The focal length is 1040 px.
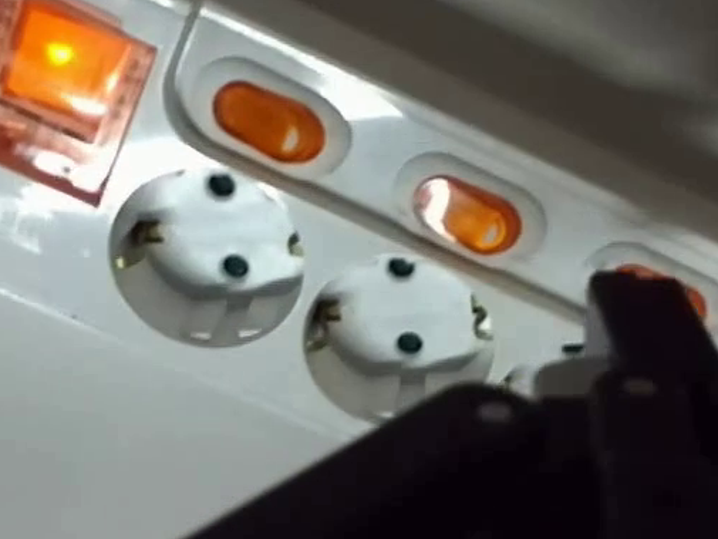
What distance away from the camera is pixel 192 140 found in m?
0.20

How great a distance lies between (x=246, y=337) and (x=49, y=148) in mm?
53

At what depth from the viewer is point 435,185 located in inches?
7.88

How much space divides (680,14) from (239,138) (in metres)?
0.10

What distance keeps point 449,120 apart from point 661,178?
5.9 centimetres

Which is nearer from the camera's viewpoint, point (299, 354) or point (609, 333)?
point (609, 333)

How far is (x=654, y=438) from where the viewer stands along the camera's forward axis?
0.373 feet

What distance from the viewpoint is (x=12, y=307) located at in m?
0.27

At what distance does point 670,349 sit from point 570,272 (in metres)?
0.07

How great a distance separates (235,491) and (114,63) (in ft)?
0.43

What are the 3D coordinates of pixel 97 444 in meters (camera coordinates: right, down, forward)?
(-0.068, 0.045, 0.282)

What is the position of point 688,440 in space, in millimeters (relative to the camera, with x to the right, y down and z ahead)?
(37, 19, 114)

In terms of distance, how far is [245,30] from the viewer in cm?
19.2

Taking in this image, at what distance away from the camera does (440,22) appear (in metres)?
0.22

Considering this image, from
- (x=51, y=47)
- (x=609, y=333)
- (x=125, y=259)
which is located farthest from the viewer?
(x=125, y=259)

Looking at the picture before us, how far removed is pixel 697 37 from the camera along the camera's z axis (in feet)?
0.71

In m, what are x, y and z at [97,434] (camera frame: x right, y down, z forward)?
(-0.067, 0.043, 0.281)

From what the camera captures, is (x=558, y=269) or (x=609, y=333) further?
(x=558, y=269)

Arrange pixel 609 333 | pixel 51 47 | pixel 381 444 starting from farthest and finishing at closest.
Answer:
pixel 51 47 → pixel 609 333 → pixel 381 444

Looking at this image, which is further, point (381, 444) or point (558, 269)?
point (558, 269)

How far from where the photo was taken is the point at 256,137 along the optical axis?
0.657 feet

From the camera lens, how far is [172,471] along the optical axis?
28.3 cm
